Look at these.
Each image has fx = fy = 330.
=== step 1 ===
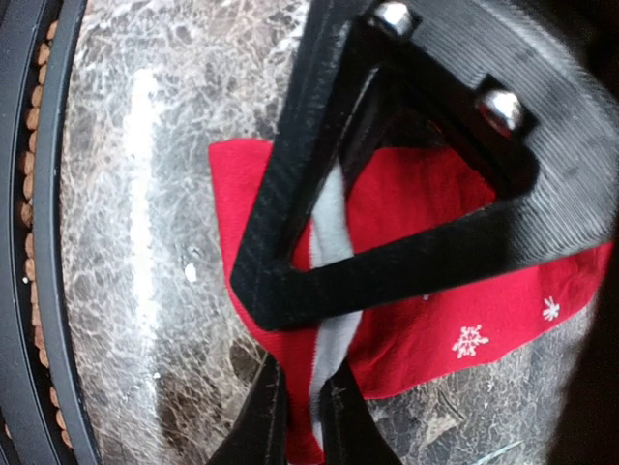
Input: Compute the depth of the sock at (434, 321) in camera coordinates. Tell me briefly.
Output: That's 9.3 cm.
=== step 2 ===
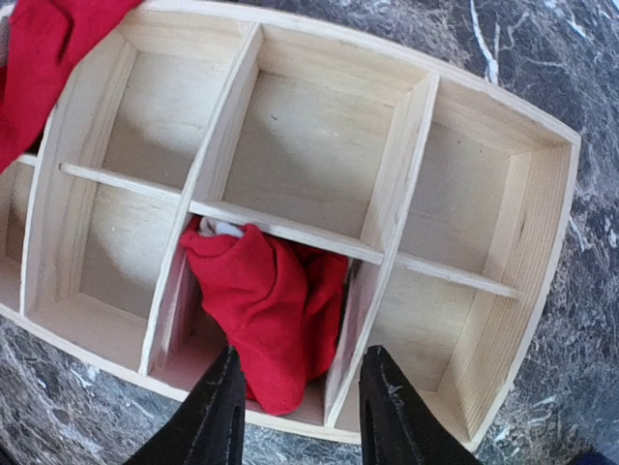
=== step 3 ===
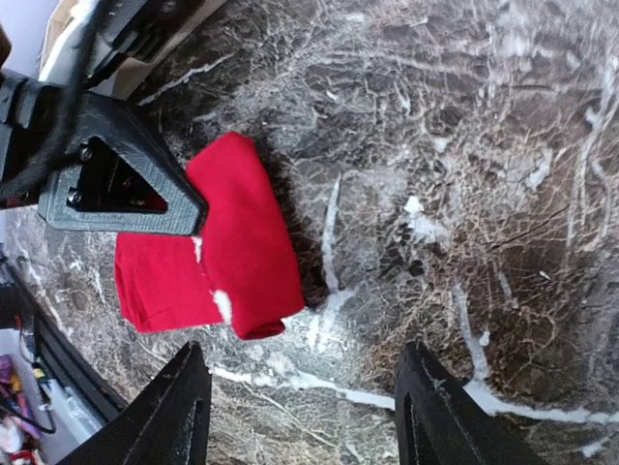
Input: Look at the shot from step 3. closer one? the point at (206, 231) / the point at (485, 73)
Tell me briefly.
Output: I'd say the point at (485, 73).
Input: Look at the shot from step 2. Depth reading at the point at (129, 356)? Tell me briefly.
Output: 12.7 cm from the camera.
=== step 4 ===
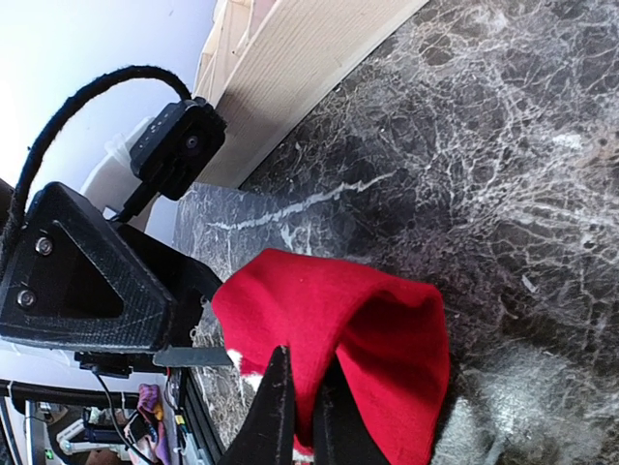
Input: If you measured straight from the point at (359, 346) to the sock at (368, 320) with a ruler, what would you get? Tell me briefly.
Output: 1.0 cm
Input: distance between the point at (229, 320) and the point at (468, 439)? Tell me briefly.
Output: Best guess: 8.9 cm.
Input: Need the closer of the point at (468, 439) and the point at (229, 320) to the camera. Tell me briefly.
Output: The point at (468, 439) is closer to the camera.
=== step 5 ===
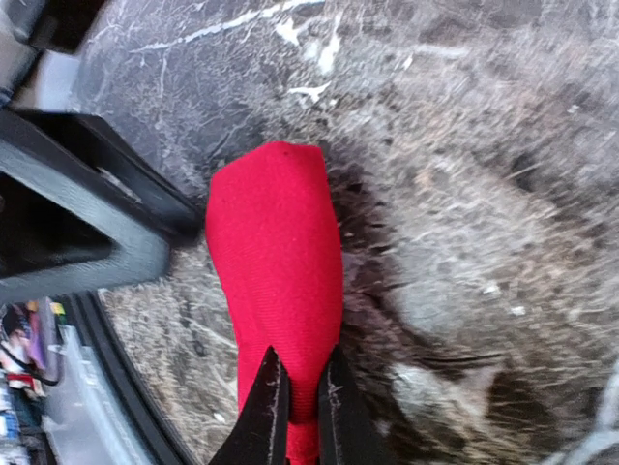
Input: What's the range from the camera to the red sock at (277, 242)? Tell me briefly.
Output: Roughly 7.8 cm from the viewpoint.
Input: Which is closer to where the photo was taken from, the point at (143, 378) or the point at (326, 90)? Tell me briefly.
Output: The point at (326, 90) is nearer the lens.
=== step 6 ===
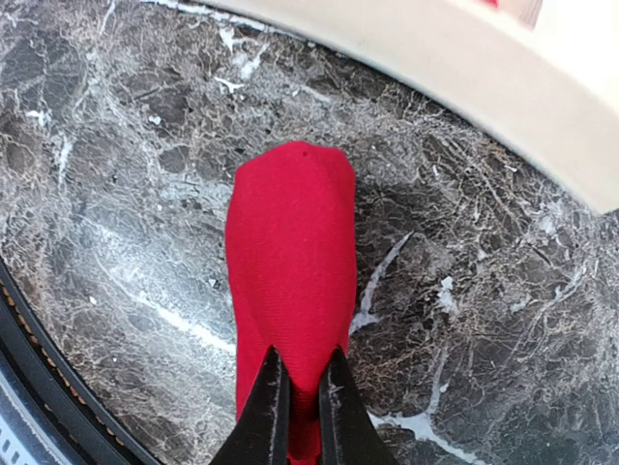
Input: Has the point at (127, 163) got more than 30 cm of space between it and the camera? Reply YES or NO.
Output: NO
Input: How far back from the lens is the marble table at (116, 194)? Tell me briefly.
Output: 16.0 cm, roughly.
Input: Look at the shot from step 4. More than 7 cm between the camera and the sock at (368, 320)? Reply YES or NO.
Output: YES
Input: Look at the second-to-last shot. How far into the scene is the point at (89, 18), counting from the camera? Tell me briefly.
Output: That's 9.6 cm.
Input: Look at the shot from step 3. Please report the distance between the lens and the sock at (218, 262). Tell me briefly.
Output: 12.3 cm, roughly.
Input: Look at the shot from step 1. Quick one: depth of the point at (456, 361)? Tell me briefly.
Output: 9.8 cm or so.
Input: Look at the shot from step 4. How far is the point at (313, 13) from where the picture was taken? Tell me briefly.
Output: Approximately 12.4 cm.
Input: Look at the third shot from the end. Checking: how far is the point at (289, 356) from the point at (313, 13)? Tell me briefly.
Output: Roughly 13.6 cm.
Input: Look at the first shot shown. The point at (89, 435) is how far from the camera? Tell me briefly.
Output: The camera is 8.2 cm from the point at (89, 435).
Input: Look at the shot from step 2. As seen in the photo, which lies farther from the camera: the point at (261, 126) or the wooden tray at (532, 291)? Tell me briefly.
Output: The point at (261, 126), by depth.
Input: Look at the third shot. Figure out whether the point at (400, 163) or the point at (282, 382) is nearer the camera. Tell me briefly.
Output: Closer: the point at (400, 163)
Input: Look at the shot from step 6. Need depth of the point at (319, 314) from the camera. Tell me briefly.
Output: Depth: 7.0 cm.
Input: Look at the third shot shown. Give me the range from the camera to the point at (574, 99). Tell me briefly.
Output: Somewhere near 8.3 cm.
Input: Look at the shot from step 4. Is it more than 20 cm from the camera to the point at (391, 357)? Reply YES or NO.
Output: NO
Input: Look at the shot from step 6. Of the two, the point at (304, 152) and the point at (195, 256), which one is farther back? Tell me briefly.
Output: The point at (195, 256) is deeper.
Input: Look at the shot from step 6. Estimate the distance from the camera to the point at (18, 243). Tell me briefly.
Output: I'd estimate 15.7 cm.
